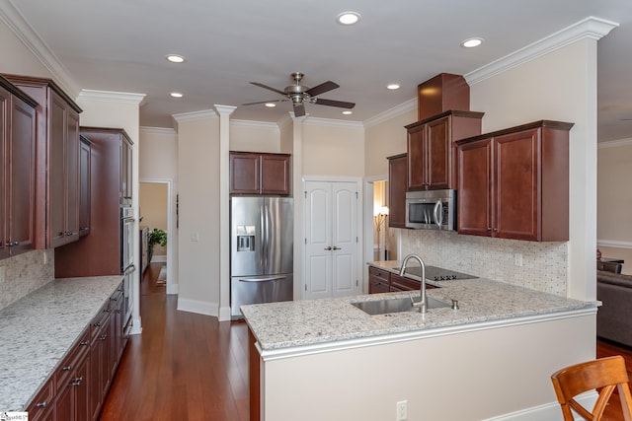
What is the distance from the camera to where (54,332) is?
210 cm

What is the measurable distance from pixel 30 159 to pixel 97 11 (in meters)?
1.23

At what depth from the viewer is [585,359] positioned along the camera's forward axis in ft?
9.34

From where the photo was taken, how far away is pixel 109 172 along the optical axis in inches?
149

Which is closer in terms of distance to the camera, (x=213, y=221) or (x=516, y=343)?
(x=516, y=343)

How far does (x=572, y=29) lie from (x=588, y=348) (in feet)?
7.94

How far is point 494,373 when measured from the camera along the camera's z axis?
2.57 meters

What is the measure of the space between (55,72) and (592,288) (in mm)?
5068

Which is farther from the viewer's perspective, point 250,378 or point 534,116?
point 534,116

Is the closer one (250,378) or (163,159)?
(250,378)

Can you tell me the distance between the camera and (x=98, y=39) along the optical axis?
316 centimetres

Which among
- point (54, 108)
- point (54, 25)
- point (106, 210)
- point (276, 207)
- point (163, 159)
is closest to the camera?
point (54, 108)

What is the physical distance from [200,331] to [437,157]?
11.7 ft

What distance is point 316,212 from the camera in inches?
239

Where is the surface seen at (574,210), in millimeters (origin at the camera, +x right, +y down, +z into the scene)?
(1980, 0, 2920)

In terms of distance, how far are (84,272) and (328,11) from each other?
3.26 m

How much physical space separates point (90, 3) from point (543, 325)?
12.7 ft

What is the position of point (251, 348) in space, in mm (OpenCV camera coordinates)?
(-401, 858, 2363)

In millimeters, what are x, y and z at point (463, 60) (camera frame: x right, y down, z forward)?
(1389, -1412, 3582)

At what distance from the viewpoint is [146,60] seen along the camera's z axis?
11.8 ft

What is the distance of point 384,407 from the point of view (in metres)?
2.27

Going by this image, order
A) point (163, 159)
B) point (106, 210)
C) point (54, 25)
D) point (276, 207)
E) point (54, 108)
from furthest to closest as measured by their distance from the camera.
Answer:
1. point (163, 159)
2. point (276, 207)
3. point (106, 210)
4. point (54, 25)
5. point (54, 108)

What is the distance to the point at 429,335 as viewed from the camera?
2.37 meters
